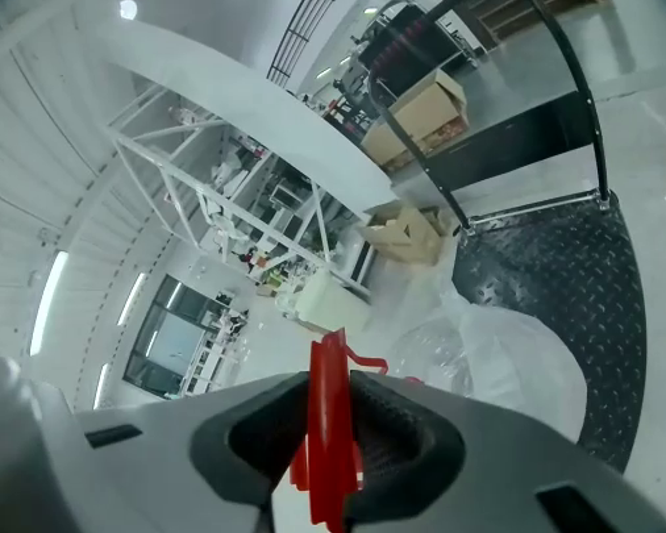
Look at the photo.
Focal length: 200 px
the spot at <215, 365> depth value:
4083 mm.
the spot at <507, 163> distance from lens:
408 mm.
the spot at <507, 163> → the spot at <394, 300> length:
857 mm.
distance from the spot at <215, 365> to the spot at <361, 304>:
4702 mm.
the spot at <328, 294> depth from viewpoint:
1075 mm.
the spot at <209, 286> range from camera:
4923 mm.
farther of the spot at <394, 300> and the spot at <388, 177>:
The spot at <388, 177>.
